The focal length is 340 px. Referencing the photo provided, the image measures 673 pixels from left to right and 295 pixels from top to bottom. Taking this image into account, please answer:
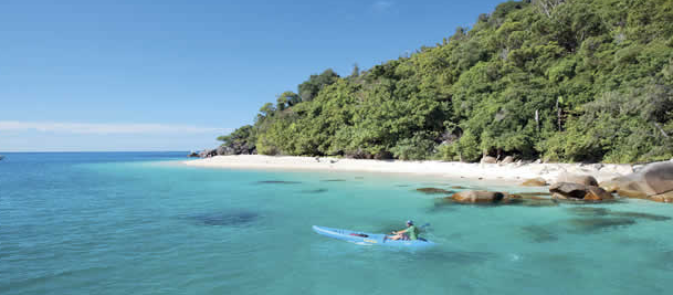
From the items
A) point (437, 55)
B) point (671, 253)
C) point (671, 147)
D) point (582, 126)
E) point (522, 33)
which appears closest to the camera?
point (671, 253)

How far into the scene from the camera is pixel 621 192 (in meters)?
21.9

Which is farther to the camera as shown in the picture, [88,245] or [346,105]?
[346,105]

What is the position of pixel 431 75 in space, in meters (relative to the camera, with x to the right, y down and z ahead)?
(17.94, -13.63, 65.35)

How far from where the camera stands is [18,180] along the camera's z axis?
37.4m

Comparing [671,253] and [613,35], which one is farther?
[613,35]

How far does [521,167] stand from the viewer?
3373 cm

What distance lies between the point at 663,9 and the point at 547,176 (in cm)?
3313

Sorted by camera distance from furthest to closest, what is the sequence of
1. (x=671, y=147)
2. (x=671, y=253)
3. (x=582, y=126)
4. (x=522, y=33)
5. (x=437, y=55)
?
(x=437, y=55) → (x=522, y=33) → (x=582, y=126) → (x=671, y=147) → (x=671, y=253)

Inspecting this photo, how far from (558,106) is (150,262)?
127 ft

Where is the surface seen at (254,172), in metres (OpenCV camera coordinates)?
(-11.14, 3.44, 46.20)

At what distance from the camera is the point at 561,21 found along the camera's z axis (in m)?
56.7

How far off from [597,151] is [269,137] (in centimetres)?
5739

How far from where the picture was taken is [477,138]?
38.9m

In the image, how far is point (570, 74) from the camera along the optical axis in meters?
40.4

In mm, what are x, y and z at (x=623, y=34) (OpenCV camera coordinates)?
(36810, -14477, 44933)

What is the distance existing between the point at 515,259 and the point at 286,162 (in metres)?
51.2

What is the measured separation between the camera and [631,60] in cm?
3413

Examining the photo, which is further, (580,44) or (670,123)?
(580,44)

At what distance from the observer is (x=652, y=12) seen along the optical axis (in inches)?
1783

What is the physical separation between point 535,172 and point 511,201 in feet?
45.1

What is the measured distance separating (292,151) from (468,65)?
1414 inches

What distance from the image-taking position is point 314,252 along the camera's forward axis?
38.5ft
